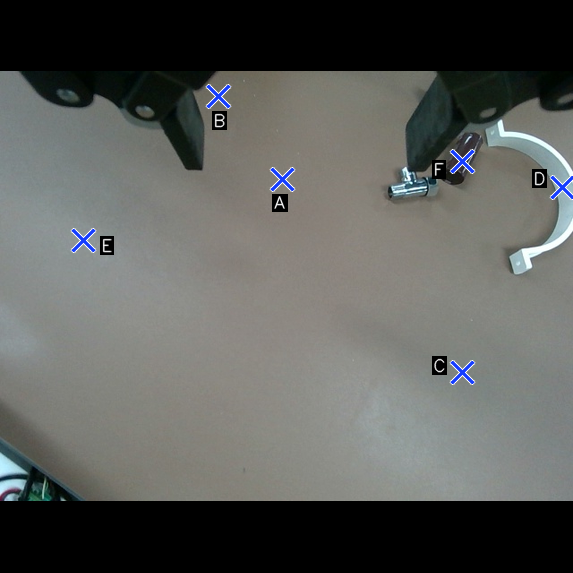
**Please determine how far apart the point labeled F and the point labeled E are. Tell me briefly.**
They're about 48 centimetres apart.

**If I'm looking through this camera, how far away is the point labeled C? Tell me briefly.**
41 centimetres or so.

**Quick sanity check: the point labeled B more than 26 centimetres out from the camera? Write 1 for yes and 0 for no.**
1

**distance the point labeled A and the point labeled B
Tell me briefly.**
Around 15 centimetres.

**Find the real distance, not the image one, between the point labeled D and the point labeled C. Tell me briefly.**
Around 28 centimetres, point to point.

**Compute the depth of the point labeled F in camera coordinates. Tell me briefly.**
I'd say 43 centimetres.

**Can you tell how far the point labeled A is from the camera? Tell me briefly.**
I'd estimate 44 centimetres.

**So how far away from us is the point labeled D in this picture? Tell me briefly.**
About 45 centimetres.

